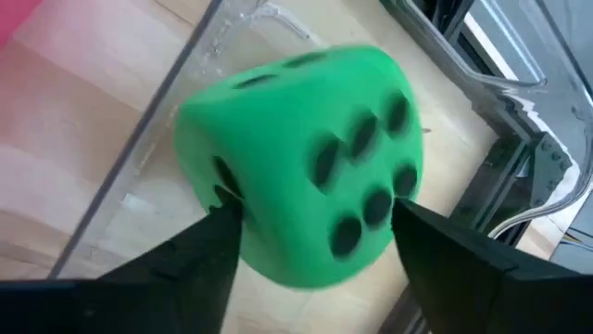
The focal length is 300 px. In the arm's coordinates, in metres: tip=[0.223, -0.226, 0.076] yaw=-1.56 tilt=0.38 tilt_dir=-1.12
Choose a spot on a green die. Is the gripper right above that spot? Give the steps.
Green die: pixel (301, 204)
Going straight down, the gripper lands at: (324, 216)
Gap right in the image ≈ -0.014 m
Gap up in the image ≈ 0.009 m
Image right, in the arm's axes = (cos(yaw), sin(yaw)) = (cos(-1.56), sin(-1.56)) = (0.011, -1.000)
Image up, in the arm's axes = (-sin(yaw), cos(yaw)) = (1.000, 0.011)
Move = gap right × image right + gap up × image up = -0.014 × (0.011, -1.000) + 0.009 × (1.000, 0.011) = (0.009, 0.014) m
New position = tip + move = (0.223, -0.226) + (0.009, 0.014) = (0.232, -0.212) m
Length of the move = √(0.009² + 0.014²) = 0.017 m
Lined up (within 0.02 m)? 0.017 < 0.02, so yes
